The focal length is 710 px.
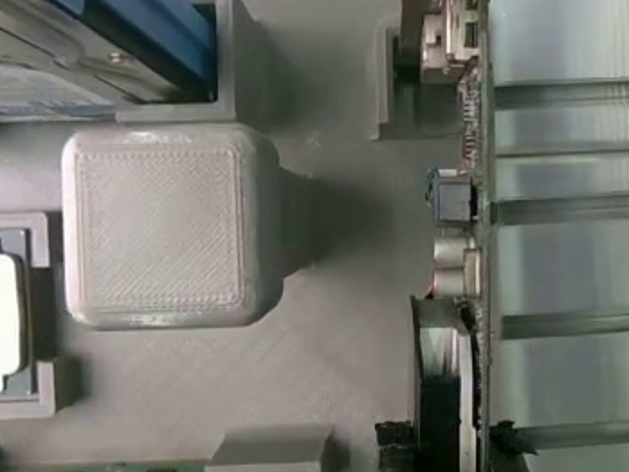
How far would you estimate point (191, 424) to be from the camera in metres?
0.247

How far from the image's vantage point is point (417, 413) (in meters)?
0.141

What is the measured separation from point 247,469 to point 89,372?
66mm

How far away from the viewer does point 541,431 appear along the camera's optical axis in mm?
242

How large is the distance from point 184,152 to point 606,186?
0.592 feet

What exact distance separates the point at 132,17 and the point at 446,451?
10.8 cm

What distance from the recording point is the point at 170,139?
0.102 meters

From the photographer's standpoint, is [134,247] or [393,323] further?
[393,323]

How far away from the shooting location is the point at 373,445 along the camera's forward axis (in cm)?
24.1

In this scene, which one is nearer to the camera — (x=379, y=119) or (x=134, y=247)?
(x=134, y=247)

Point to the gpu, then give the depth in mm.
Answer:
(456, 330), 138 mm

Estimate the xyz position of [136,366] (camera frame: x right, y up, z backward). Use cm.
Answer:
(-5.9, -4.4, -24.8)

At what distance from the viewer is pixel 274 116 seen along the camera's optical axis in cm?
24.2

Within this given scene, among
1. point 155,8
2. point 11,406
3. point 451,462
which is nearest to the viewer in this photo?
point 451,462

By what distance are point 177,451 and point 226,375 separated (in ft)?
0.100

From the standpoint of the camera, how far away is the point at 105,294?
0.339 feet

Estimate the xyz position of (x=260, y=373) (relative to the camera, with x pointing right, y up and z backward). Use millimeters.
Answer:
(-18, -46, -245)

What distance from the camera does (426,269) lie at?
0.239m
